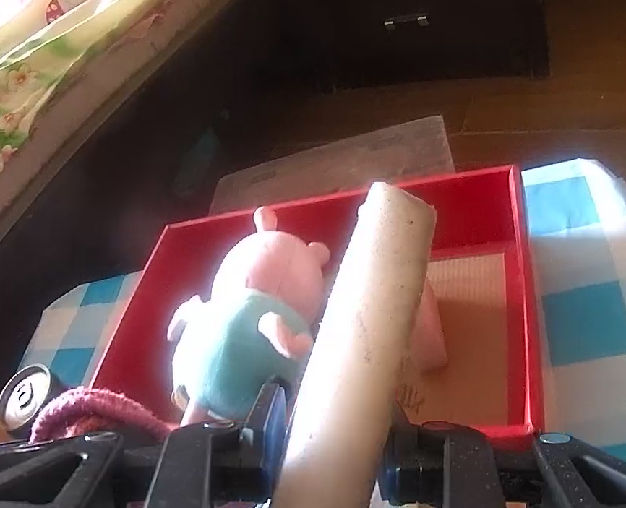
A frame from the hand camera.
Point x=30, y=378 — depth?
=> 0.325 metres
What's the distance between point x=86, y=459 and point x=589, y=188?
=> 0.389 metres
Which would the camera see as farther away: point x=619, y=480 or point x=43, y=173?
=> point x=43, y=173
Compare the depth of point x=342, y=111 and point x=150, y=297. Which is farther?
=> point x=342, y=111
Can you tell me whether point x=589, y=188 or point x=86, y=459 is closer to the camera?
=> point x=86, y=459
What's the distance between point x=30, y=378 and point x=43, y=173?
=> 0.408 metres
